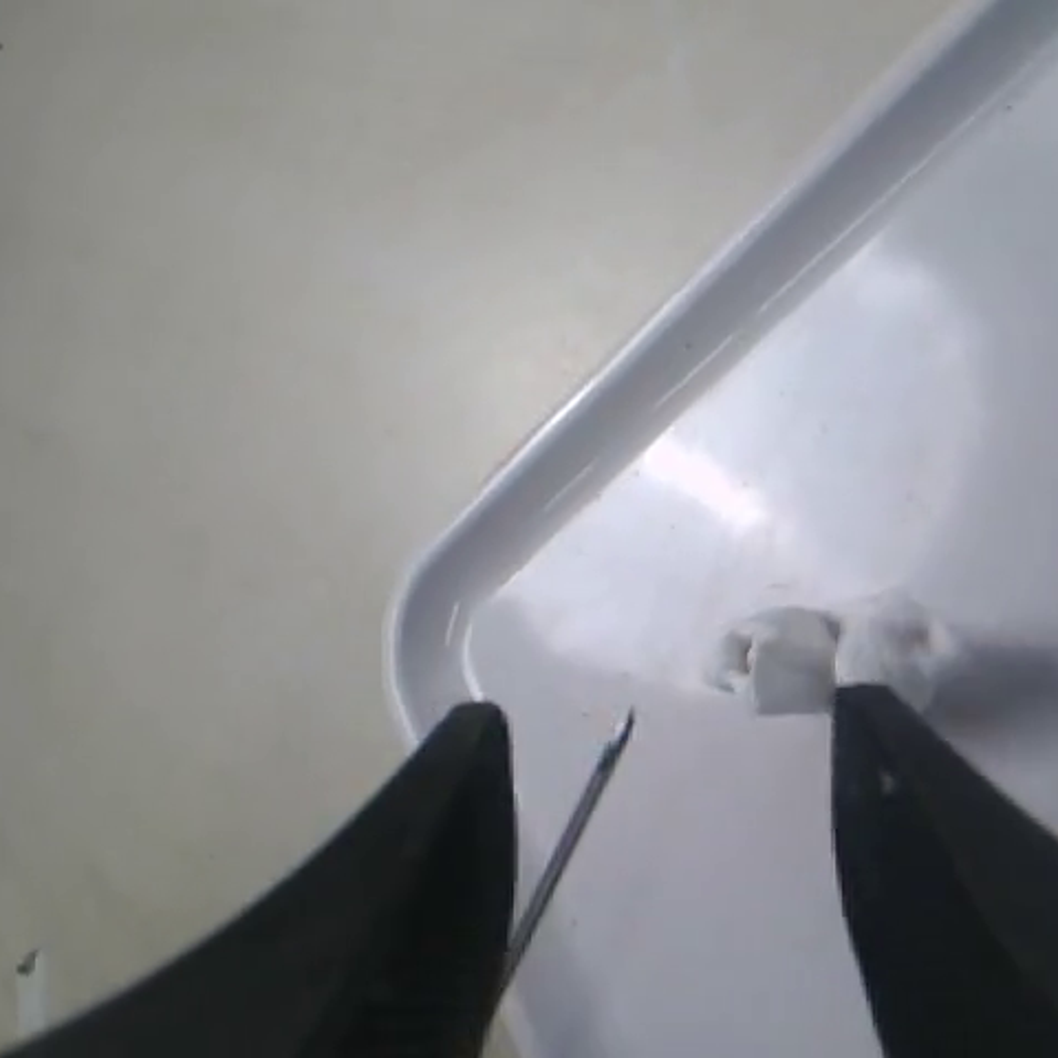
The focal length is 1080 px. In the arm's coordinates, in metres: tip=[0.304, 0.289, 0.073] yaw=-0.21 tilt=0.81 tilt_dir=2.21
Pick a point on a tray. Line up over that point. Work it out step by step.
Tray: pixel (1028, 369)
Spot straight below the gripper: (965, 740)
Gap right in the image ≈ 0.013 m
Gap up in the image ≈ 0.063 m
Image right, in the arm's axes = (cos(yaw), sin(yaw)) = (cos(-0.21), sin(-0.21)) = (0.978, -0.208)
Image up, in the arm's axes = (-sin(yaw), cos(yaw)) = (0.208, 0.978)
Move = gap right · image right + gap up · image up = 0.013 · (0.978, -0.208) + 0.063 · (0.208, 0.978) = (0.026, 0.059) m
Target = tip + move = (0.304, 0.289) + (0.026, 0.059) = (0.330, 0.348) m
Distance to move = √(0.026² + 0.059²) = 0.064 m
Lined up to begin with (within 0.02 m)? 0.064 ≥ 0.02, so no
